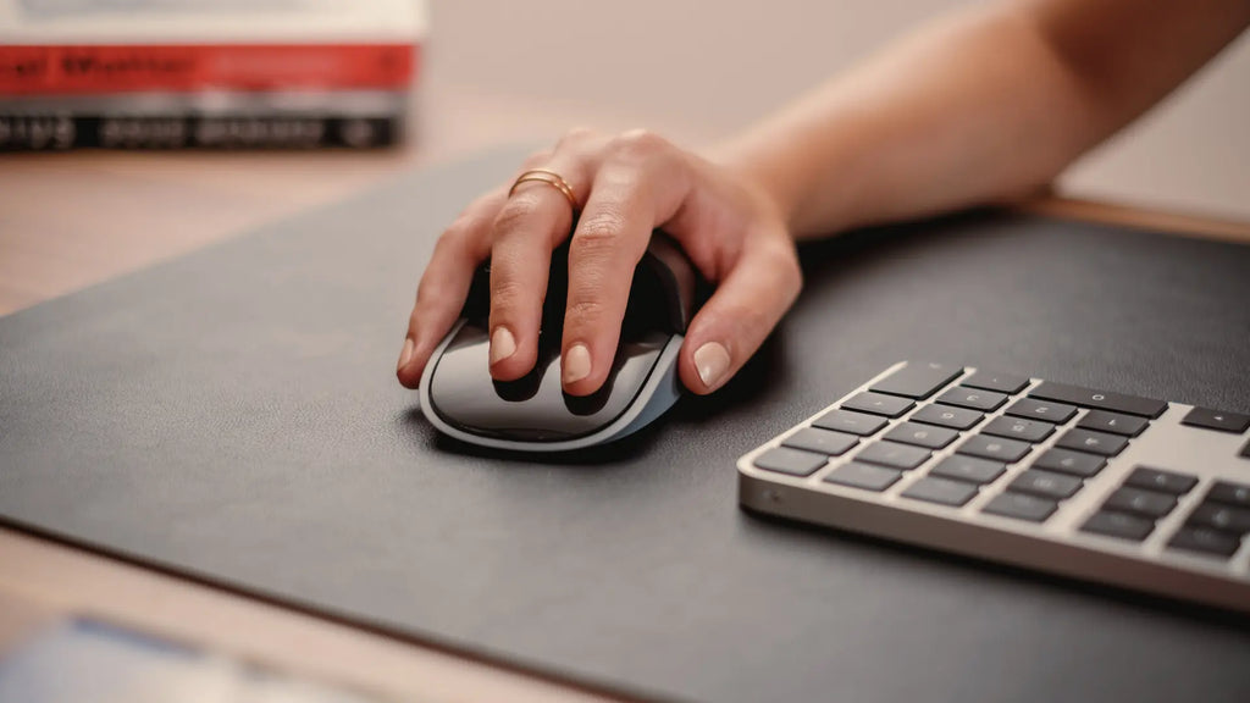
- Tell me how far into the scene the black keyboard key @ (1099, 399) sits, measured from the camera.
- about 18.8 inches
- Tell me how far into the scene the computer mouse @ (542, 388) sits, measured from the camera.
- about 19.0 inches
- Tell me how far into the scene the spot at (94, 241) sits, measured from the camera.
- about 25.2 inches
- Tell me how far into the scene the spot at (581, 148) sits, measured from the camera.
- about 21.9 inches
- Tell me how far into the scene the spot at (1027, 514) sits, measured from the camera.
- about 16.7 inches
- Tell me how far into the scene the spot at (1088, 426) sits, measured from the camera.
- about 18.2 inches
